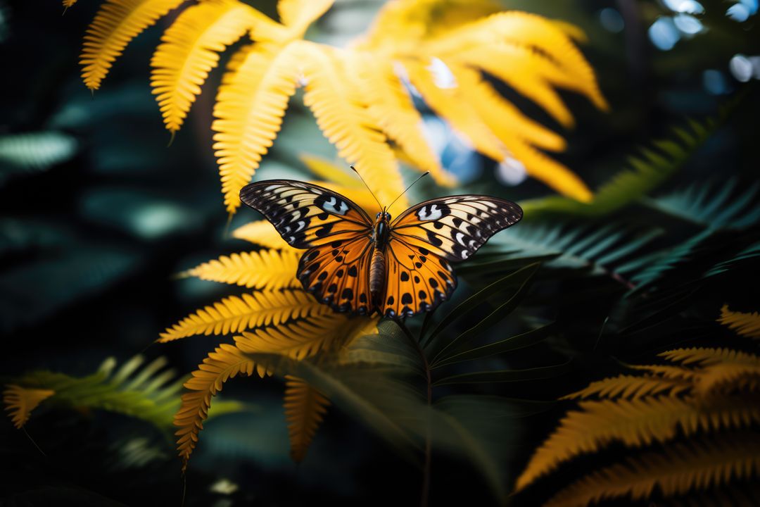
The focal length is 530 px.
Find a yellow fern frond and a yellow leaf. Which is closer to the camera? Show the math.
Yellow fern frond: pixel (522, 36), depth ~ 19.5 cm
Yellow leaf: pixel (250, 113), depth ~ 15.1 cm
Compare the depths: 15.1 < 19.5
Closer: yellow leaf
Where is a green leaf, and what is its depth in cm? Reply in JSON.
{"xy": [506, 374], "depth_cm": 13.6}
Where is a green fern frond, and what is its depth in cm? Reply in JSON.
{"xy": [635, 174], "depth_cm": 21.1}
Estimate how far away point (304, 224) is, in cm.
15.9
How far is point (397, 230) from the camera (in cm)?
17.1
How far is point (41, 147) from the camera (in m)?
0.268
